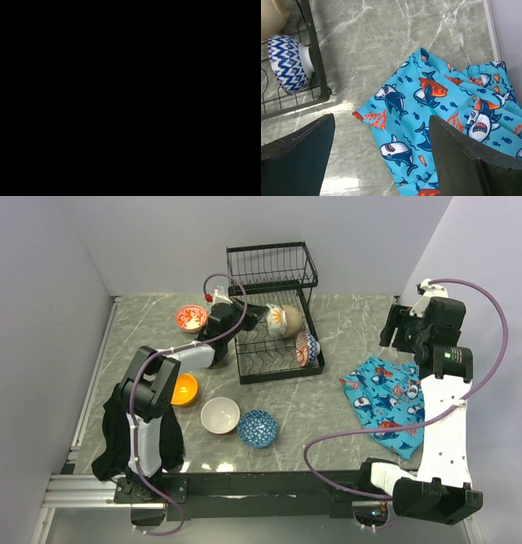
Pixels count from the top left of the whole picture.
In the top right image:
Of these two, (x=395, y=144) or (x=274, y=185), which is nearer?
(x=274, y=185)

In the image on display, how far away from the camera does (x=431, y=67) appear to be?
40.8 cm

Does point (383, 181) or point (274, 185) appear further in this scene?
point (383, 181)

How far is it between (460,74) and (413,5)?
0.190 m

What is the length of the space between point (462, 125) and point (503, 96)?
0.086 m

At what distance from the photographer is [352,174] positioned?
444mm

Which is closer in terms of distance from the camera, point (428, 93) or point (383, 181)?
point (428, 93)

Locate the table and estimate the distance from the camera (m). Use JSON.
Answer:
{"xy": [338, 184], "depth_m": 0.444}

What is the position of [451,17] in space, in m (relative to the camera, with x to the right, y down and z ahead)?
(0.128, -0.171, 0.458)

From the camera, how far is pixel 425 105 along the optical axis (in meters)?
0.437

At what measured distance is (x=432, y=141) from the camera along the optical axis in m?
0.135

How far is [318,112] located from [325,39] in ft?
0.522

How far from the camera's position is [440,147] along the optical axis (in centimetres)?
11.5

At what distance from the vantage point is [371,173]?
441 mm

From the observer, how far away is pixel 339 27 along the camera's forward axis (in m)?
0.473

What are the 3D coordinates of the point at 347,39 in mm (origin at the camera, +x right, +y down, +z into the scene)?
(-96, -129, 470)

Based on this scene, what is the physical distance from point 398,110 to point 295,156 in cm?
34.5

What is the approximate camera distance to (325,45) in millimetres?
472
